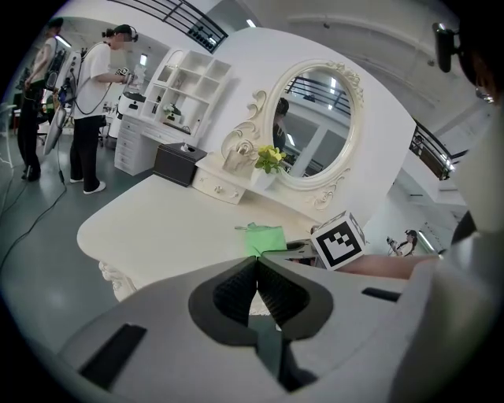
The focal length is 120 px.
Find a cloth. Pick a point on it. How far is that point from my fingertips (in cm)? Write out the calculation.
Where the fingertips would meet: at (261, 254), depth ≈ 11.0 cm
Cloth: at (264, 238), depth ≈ 26.2 cm
Forward = object depth - fingertip depth = 26.2 - 11.0 = 15.2 cm
Right of the fingertips ≈ 1.7 cm
Down from the fingertips ≈ 3.6 cm
Distance = √(forward² + right² + down²) = √(15.2² + 1.7² + 3.6²) = 15.7 cm
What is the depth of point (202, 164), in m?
0.337
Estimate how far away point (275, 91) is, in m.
0.347
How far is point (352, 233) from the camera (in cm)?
13.4
